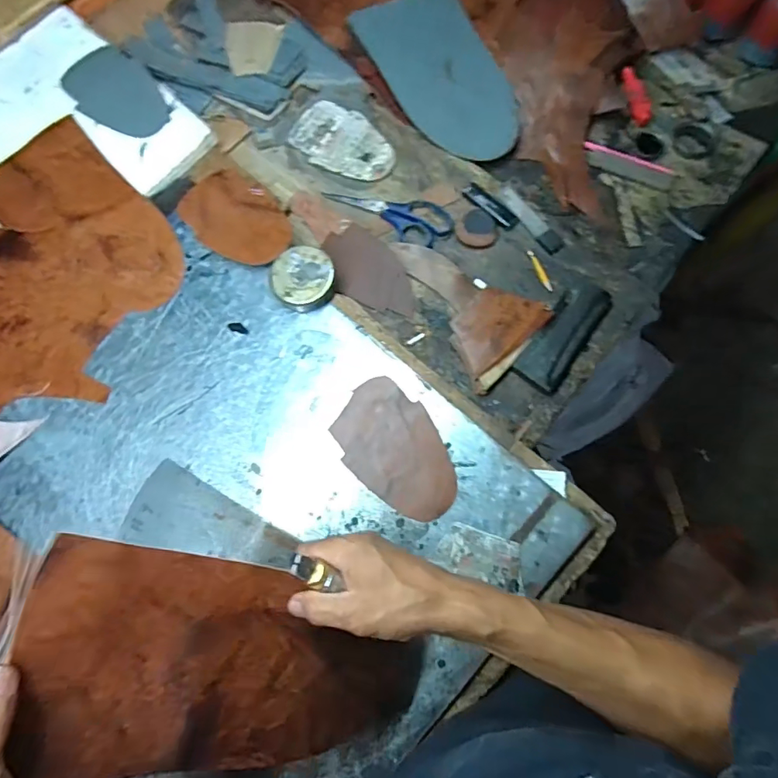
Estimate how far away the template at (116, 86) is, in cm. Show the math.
Opposite edges: (82, 58), (157, 133)
True span across the view ≈ 14.2 cm
Apparent span = √((157 − 82)² + (133 − 58)²) = 106 px
Focal length ≈ 490 px
Distance = focal length × true span / apparent span = 490 × 14.2 / 106 = 65.6 cm
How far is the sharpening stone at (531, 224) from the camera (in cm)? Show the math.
Opposite edges: (502, 186), (558, 251)
True span across the view ≈ 11.1 cm
Apparent span = √((558 − 502)² + (251 − 186)²) = 86 px
Distance = focal length × true span / apparent span = 490 × 11.1 / 86 = 63.2 cm
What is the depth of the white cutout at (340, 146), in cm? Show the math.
Opposite edges: (294, 122), (395, 164)
True span across the view ≈ 15.2 cm
Apparent span = √((395 − 294)² + (164 − 122)²) = 109 px
Distance = focal length × true span / apparent span = 490 × 15.2 / 109 = 68.3 cm
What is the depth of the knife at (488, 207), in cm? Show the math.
Opposite edges: (466, 186), (515, 226)
True span across the view ≈ 8.2 cm
Apparent span = √((515 − 466)² + (226 − 186)²) = 63 px
Distance = focal length × true span / apparent span = 490 × 8.2 / 63 = 63.8 cm
